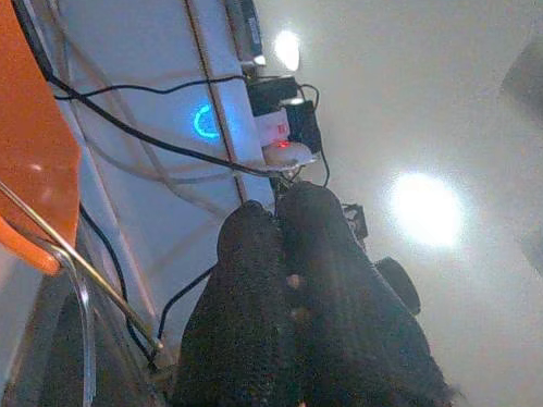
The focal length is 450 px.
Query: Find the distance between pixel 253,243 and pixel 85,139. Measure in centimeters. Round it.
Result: 47 centimeters
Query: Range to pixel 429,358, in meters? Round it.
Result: 0.06 meters
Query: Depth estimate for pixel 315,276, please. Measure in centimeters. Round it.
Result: 7 centimeters
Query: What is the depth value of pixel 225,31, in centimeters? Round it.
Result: 48 centimeters
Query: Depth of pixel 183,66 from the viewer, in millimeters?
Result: 481 millimeters
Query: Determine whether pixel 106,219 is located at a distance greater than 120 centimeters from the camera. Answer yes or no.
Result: no
